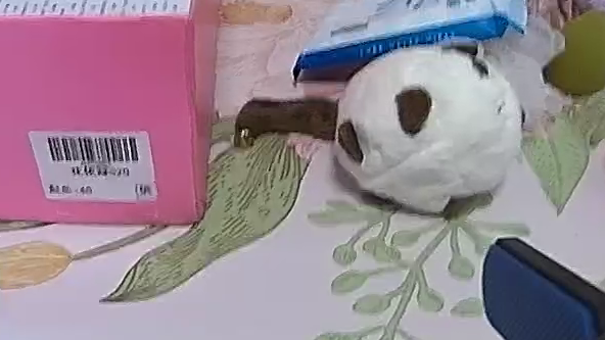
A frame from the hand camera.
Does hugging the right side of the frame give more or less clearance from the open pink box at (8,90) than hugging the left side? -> more
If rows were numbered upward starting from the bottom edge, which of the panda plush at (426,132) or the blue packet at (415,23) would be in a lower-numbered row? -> the panda plush
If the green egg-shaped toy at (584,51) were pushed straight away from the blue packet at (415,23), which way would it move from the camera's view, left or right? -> right
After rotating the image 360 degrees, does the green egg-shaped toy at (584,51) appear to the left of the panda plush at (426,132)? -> no
